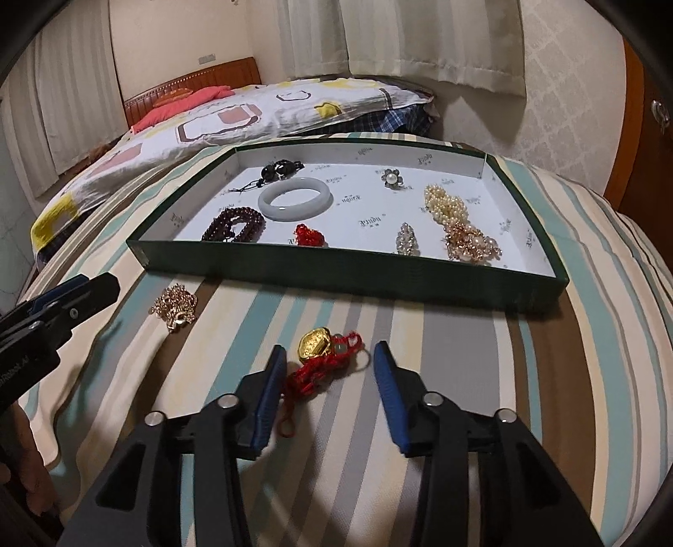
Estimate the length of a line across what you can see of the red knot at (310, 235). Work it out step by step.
True size ≈ 2.1 cm
Edges: (293, 234), (323, 236)
Size in pixels = √((323 - 293)² + (236 - 234)²) = 30 px
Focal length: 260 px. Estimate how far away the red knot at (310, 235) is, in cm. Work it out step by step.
Depth = focal length · true size / size in pixels = 260 · 2.1 / 30 = 18.2 cm
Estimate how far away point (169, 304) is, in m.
0.159
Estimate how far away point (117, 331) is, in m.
0.149
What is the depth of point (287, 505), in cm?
8.0
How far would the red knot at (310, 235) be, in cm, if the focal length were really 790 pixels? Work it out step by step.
Depth = focal length · true size / size in pixels = 790 · 2.1 / 30 = 55.3 cm
